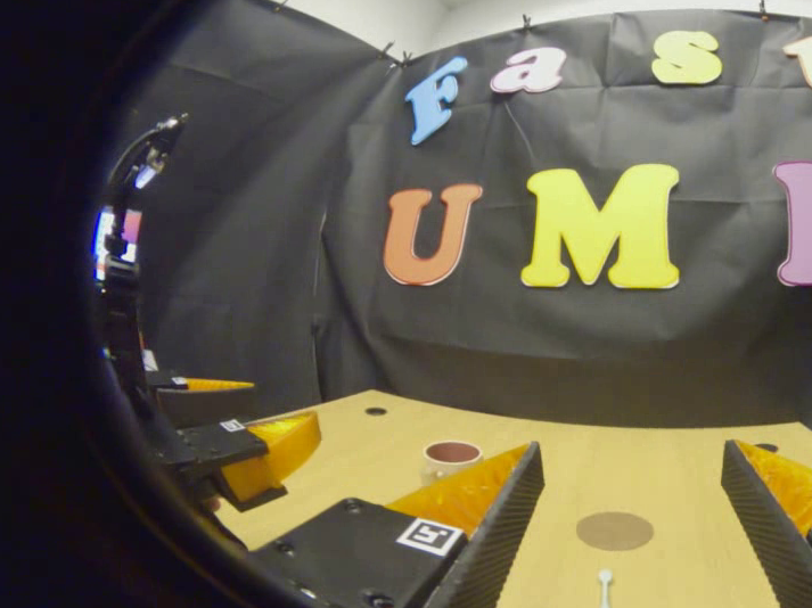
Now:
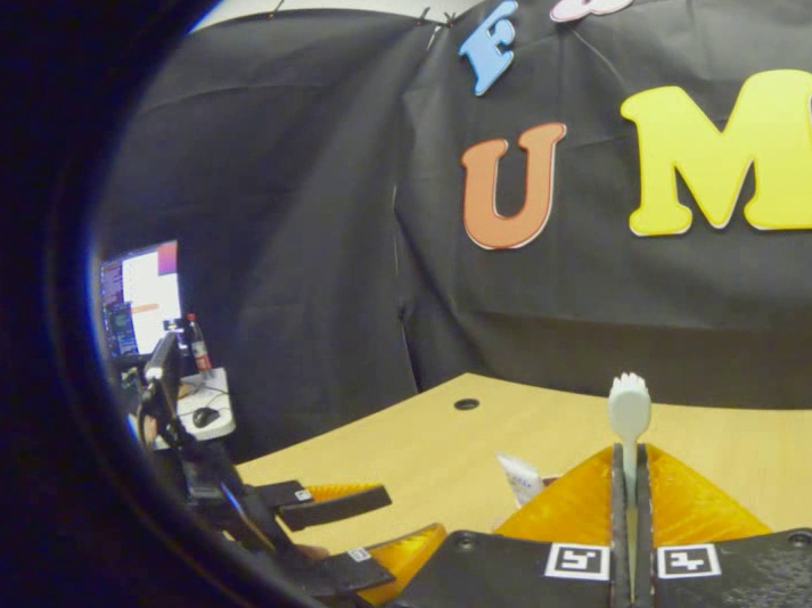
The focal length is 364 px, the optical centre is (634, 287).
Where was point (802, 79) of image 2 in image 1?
[667, 172]
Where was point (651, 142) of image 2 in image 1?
[546, 214]
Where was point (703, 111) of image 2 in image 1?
[588, 192]
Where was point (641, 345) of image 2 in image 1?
[522, 371]
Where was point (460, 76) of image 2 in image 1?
[402, 121]
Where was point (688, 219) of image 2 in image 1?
[566, 276]
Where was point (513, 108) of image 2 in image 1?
[441, 163]
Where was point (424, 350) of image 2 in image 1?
[331, 365]
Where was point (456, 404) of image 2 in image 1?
[366, 411]
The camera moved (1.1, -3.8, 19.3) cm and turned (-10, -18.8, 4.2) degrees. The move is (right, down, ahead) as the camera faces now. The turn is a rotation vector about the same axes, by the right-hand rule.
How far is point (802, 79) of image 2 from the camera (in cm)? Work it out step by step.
Same point in image 1: (667, 172)
Lens distortion: too large to triangulate
Depth ~ 48.7 cm
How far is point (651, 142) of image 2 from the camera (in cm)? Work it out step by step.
Same point in image 1: (546, 214)
Lens distortion: too large to triangulate
Depth ~ 62.1 cm
